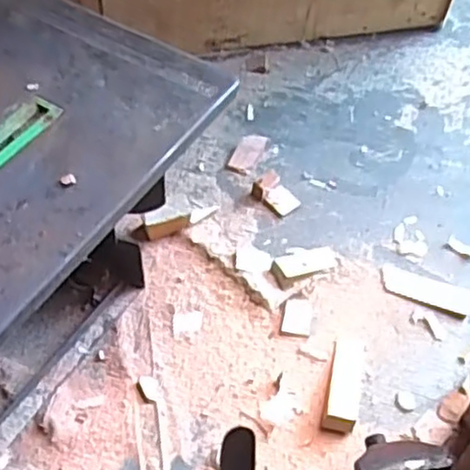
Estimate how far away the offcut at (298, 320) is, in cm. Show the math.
Opposite edges: (296, 298), (296, 336)
Physical size: about 4.0 cm
Size in the image = 336 - 298 = 38 px
Focal length: about 680 px
Distance = focal length * physical size / size in the image = 680 * 4.0 / 38 = 71.6 cm
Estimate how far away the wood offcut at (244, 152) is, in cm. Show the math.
Opposite edges: (258, 135), (238, 172)
Physical size: about 5.3 cm
Size in the image = sqrt((258 - 238)^2 + (172 - 135)^2) = 42 px
Distance = focal length * physical size / size in the image = 680 * 5.3 / 42 = 85.8 cm
